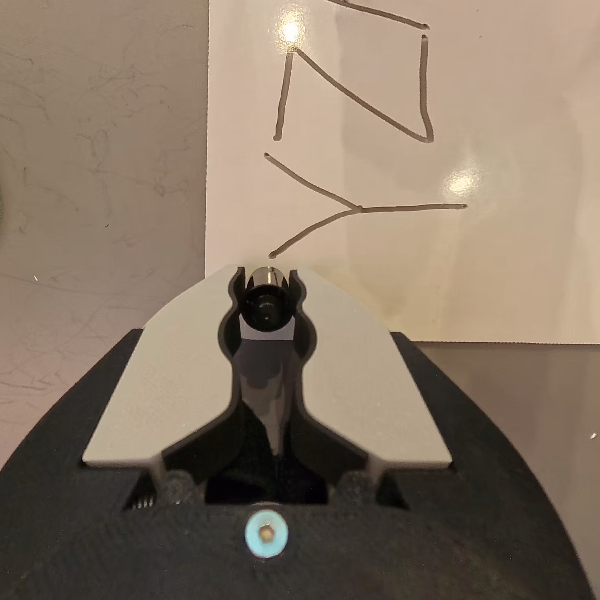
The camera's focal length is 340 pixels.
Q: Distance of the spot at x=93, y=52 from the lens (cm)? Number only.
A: 13.9
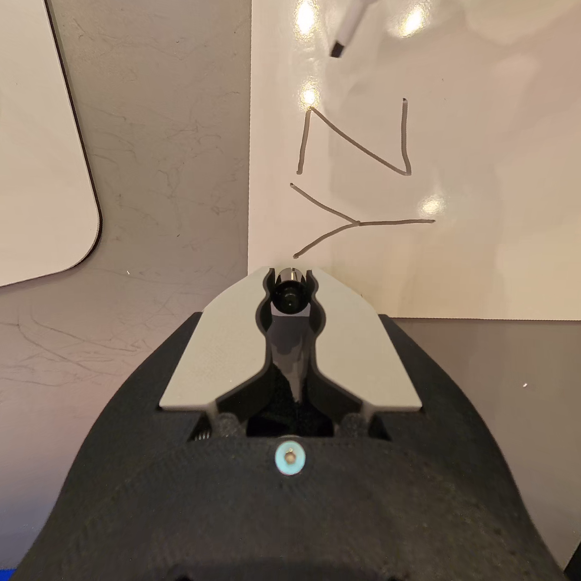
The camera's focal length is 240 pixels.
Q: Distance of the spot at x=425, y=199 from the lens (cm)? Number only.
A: 14.9
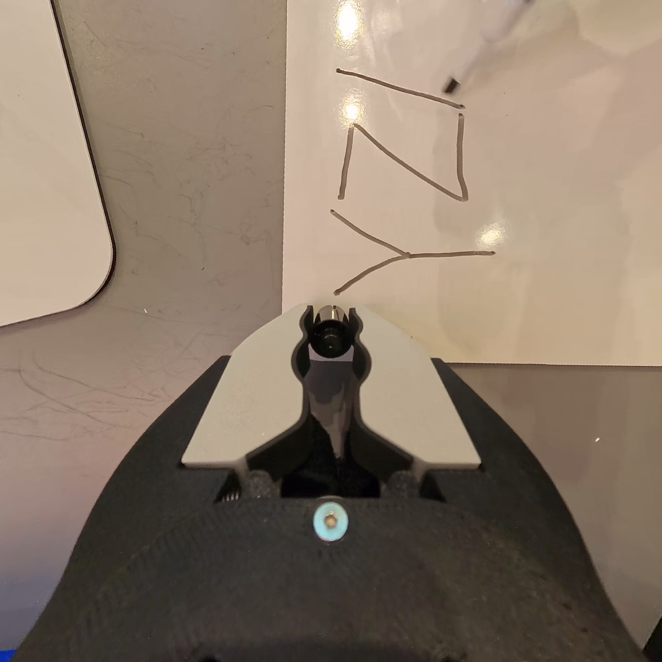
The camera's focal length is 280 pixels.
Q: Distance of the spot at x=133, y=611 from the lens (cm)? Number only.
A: 4.0
